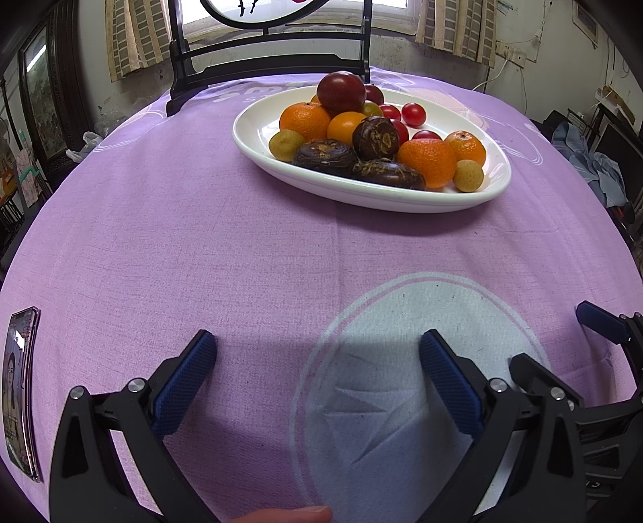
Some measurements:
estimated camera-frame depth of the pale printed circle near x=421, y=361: 10 cm.
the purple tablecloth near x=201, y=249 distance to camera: 14 cm.
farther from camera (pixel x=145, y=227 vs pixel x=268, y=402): Pixel x=145, y=227.
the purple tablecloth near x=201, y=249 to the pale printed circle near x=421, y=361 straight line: 14 cm.
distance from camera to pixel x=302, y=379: 10 cm.
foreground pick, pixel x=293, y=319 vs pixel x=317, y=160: Pixel x=293, y=319.
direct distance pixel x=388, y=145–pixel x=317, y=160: 6 cm.
